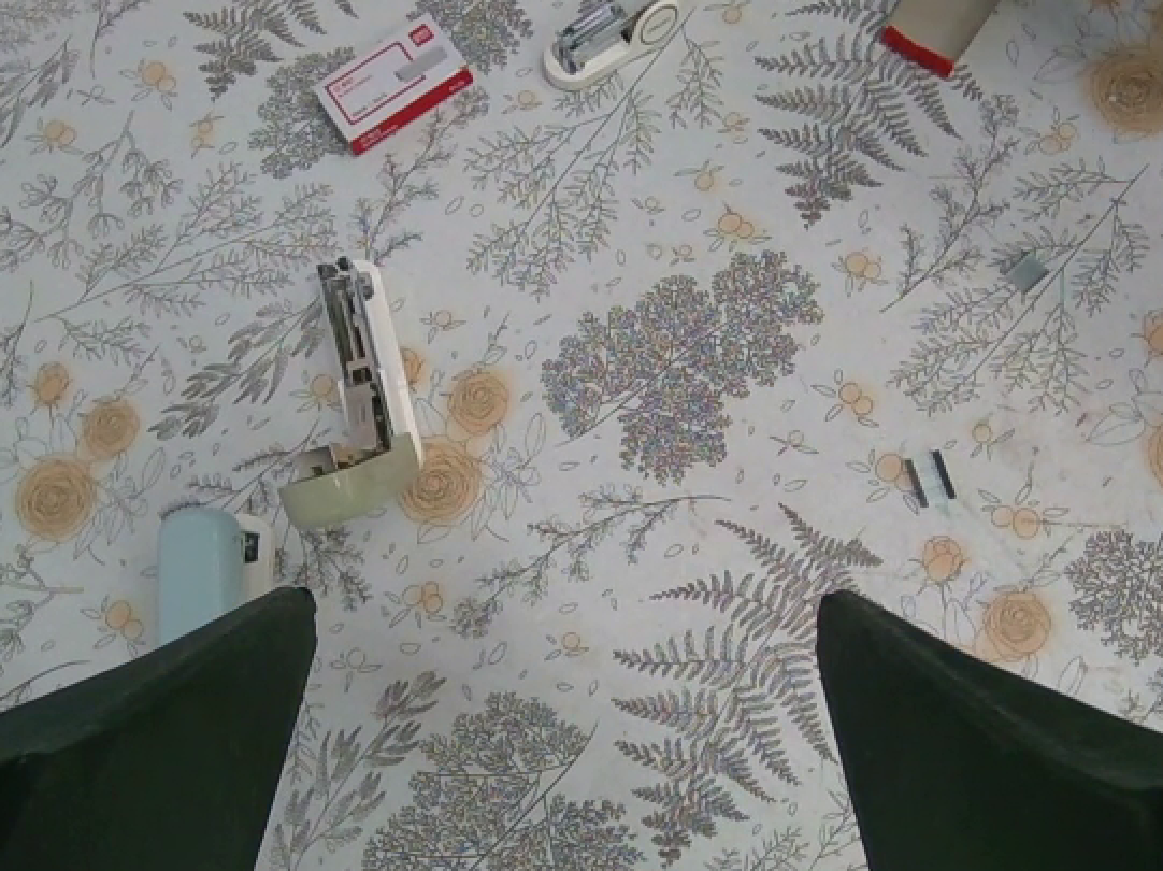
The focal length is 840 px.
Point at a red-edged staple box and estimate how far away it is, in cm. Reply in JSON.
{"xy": [415, 69], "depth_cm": 39.5}
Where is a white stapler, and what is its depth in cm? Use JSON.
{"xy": [357, 469], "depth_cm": 26.5}
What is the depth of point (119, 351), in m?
0.40
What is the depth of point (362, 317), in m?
0.36
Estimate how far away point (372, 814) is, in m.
0.35
